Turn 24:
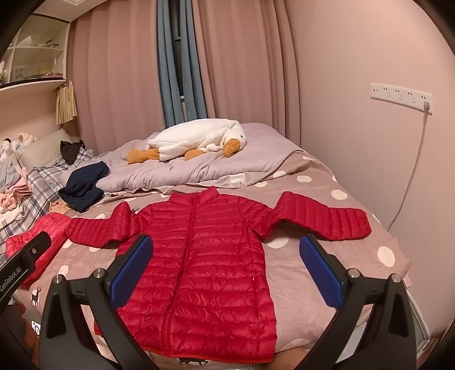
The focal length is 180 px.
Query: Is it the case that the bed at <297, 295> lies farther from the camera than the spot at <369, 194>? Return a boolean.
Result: false
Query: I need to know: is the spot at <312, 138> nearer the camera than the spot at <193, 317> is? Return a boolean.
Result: false
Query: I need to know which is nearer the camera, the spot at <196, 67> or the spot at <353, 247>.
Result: spot at <353, 247>
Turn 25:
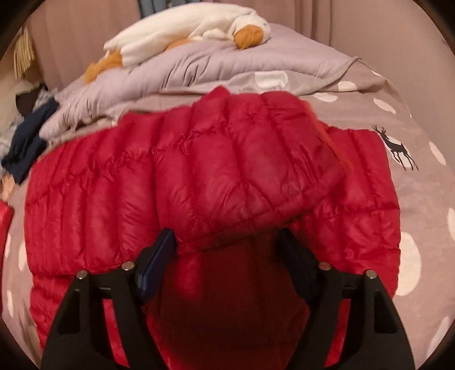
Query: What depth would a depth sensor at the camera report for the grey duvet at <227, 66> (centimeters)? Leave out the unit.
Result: 28.1
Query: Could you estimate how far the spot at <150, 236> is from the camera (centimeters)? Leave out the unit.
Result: 9.9
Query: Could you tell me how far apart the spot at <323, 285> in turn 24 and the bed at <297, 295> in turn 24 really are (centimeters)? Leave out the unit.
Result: 27.5
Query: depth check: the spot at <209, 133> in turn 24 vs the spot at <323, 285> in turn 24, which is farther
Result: spot at <209, 133> in turn 24
